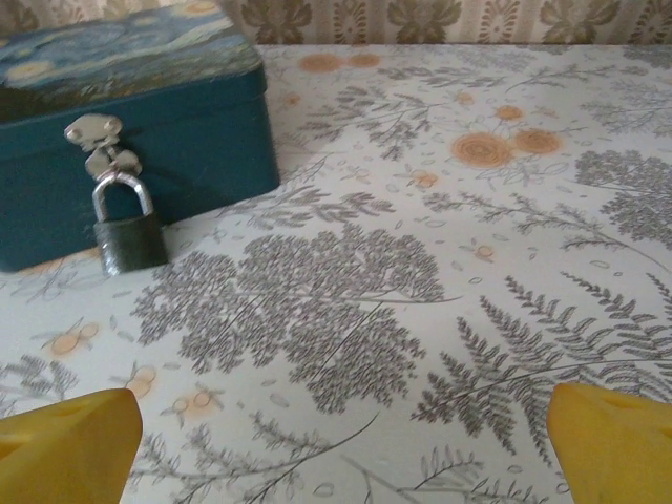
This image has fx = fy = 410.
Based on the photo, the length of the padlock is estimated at 51 millimeters.
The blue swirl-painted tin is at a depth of 202 millimeters.
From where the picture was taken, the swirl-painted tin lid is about 211 millimeters away.
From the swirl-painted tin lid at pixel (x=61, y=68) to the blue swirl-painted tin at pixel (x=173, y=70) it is 63 millimeters.
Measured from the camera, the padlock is 209 millimeters away.
